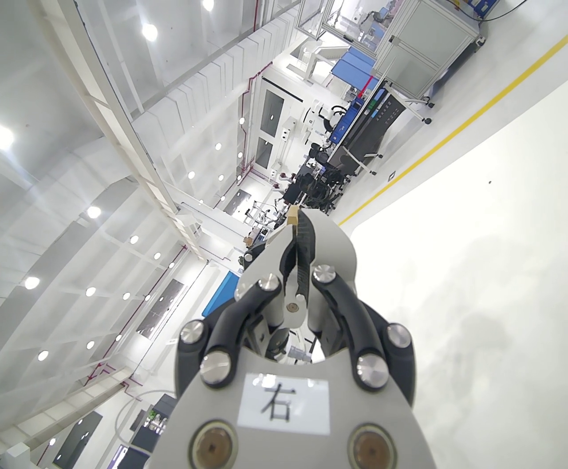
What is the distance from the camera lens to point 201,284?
596.3 cm

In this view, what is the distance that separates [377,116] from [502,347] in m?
3.171

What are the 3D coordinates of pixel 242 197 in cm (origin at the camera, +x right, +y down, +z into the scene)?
(-125.2, -75.3, 603.9)

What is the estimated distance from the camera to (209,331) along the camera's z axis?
0.242 ft

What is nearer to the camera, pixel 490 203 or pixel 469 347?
pixel 469 347

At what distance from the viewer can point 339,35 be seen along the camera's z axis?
2.535 m

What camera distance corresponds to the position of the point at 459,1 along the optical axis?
1995 mm

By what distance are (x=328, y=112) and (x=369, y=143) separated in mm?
1217

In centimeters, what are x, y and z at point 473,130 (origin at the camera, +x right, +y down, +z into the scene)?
(137.2, -68.4, 149.8)

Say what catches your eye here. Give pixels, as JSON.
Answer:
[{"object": "key", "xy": [295, 218]}]

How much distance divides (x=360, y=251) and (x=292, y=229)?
1.553 ft

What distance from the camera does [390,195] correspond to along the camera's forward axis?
7.578 feet

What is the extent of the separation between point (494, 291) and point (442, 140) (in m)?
2.174

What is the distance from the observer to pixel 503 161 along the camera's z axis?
27.1 centimetres

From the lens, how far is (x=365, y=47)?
2519 millimetres

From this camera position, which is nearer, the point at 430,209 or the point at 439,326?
the point at 439,326

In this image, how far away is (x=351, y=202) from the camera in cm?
361.1

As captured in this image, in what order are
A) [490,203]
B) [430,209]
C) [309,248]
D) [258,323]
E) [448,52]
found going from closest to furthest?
[258,323], [309,248], [490,203], [430,209], [448,52]
